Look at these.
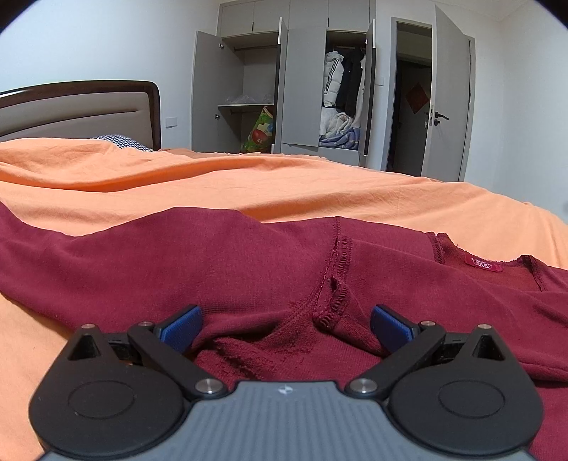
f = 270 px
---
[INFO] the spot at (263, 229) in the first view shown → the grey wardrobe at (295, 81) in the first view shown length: 275 cm
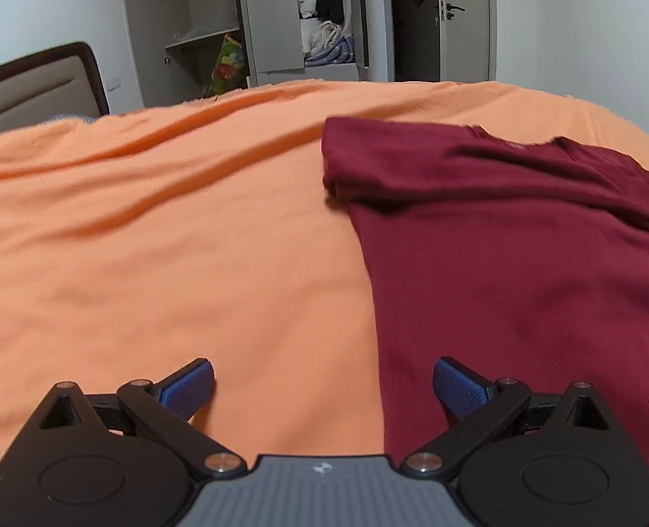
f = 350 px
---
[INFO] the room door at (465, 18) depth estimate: 182 cm
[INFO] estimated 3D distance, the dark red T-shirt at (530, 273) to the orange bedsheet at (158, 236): 26 cm
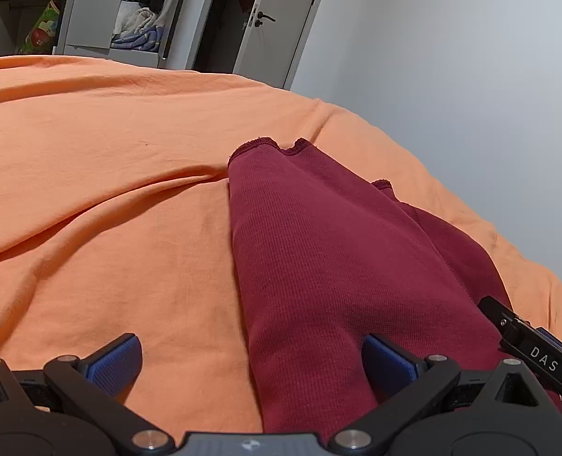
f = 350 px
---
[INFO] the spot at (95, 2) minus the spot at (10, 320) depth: 193 cm
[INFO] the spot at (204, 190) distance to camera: 28 cm
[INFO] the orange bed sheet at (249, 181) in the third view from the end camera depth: 43 cm
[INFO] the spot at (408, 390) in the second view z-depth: 14 cm
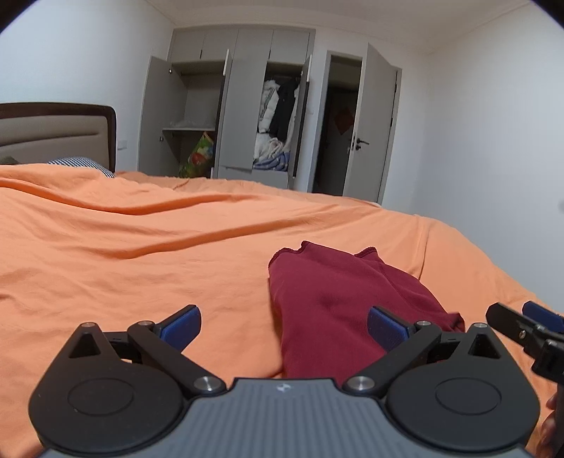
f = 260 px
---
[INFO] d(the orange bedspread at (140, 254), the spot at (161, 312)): 18 cm
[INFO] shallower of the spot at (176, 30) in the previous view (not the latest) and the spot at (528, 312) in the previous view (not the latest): The spot at (528, 312) in the previous view (not the latest)
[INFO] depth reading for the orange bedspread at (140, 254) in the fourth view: 42 cm
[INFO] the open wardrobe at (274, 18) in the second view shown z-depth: 225 cm
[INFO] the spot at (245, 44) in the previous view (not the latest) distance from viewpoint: 211 cm
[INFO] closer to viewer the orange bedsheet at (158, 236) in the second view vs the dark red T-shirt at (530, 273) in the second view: The dark red T-shirt
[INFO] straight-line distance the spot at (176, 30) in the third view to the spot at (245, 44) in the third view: 78 cm
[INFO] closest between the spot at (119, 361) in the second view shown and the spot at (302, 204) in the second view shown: The spot at (119, 361) in the second view shown
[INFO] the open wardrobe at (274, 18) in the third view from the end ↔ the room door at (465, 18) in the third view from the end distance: 146 cm
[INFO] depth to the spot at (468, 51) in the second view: 202 cm
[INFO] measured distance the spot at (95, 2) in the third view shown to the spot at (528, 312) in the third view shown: 313 cm
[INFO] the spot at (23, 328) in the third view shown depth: 13 cm
